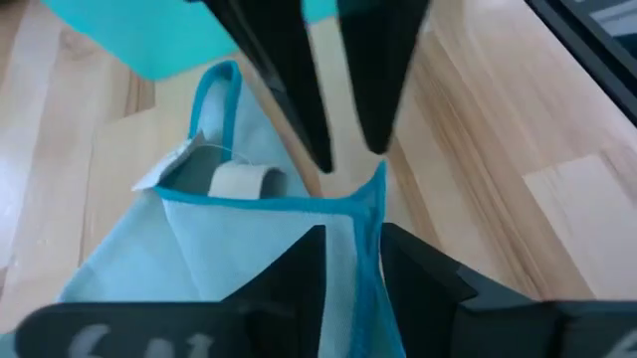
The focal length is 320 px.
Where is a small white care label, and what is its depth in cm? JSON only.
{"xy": [177, 155], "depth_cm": 16.8}
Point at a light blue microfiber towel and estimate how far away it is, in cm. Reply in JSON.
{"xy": [193, 243], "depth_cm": 14.7}
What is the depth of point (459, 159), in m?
0.150
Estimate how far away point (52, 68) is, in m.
0.247
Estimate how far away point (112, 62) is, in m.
0.235
